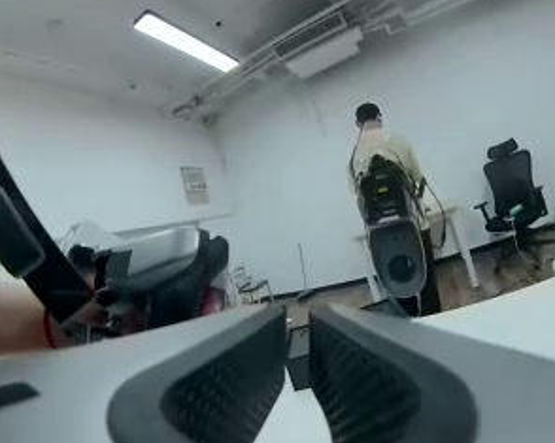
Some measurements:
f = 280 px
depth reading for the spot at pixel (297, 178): 3.75 m.
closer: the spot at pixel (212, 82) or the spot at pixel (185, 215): The spot at pixel (212, 82).
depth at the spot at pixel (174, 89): 3.35 m.
